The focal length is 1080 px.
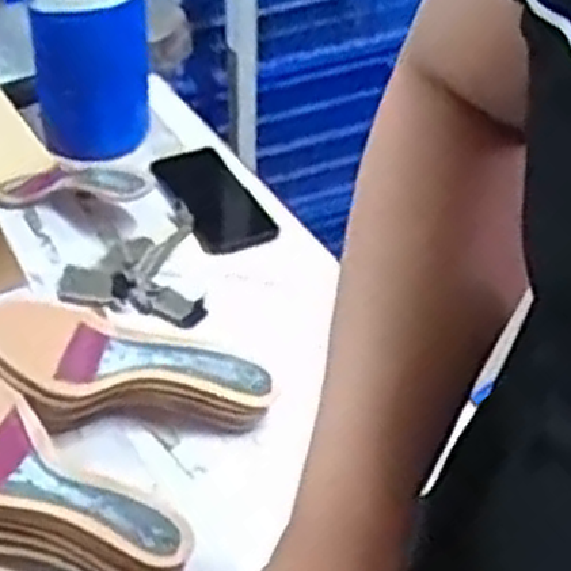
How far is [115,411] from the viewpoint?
0.893 metres

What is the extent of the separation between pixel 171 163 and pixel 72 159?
0.147 m

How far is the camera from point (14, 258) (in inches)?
41.40

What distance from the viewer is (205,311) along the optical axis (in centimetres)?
102.0

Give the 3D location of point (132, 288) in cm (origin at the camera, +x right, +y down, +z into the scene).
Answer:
(-14.7, 0.3, 103.3)

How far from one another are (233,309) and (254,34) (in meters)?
0.632

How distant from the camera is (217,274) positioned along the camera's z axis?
105.6 cm

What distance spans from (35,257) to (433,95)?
26.23 inches

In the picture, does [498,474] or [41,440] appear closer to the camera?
[498,474]

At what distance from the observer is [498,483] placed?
0.424m

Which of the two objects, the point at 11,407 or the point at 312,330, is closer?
the point at 11,407

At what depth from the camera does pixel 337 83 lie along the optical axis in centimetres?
174.3

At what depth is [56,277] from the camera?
104.1cm

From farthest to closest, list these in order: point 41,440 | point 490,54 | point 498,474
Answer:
point 41,440
point 490,54
point 498,474

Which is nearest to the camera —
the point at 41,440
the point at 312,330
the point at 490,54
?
the point at 490,54

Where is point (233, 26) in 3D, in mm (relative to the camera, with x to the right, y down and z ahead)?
(-72, -353, 1496)

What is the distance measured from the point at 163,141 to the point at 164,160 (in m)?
0.057

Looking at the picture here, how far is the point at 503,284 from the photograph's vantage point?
48.9 centimetres

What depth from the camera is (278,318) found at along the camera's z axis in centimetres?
102.1

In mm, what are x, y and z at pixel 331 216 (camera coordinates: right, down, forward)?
(75, -115, 1848)

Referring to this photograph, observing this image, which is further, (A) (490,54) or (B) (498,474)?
(A) (490,54)

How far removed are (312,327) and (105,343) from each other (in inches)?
7.89

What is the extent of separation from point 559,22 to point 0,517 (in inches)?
23.68
